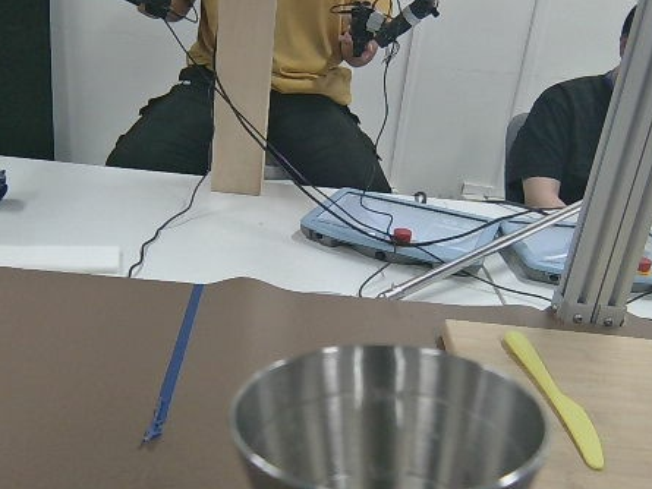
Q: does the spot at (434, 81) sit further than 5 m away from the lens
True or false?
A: false
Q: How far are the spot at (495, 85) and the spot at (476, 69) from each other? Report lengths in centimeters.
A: 9.6 cm
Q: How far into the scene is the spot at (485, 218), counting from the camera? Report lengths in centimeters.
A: 120.7 cm
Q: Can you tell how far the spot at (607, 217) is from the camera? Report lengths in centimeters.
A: 64.6 cm
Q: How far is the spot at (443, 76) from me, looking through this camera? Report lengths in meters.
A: 2.509 m
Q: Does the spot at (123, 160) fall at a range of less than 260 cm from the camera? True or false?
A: true
